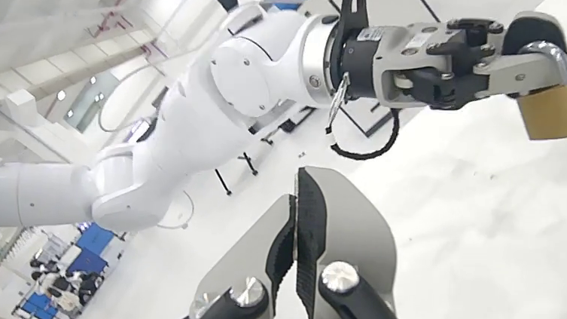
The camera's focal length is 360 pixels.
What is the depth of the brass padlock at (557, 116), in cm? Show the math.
Physical size ≈ 3.3 cm
Opposite edges: (550, 88), (563, 137)
Apparent size = √((563 - 550)² + (137 - 88)²) = 51 px
Depth = focal length × physical size / apparent size = 360 × 3.3 / 51 = 23.3 cm
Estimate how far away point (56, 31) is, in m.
4.835
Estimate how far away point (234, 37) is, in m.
0.330
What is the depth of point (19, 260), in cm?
468.5
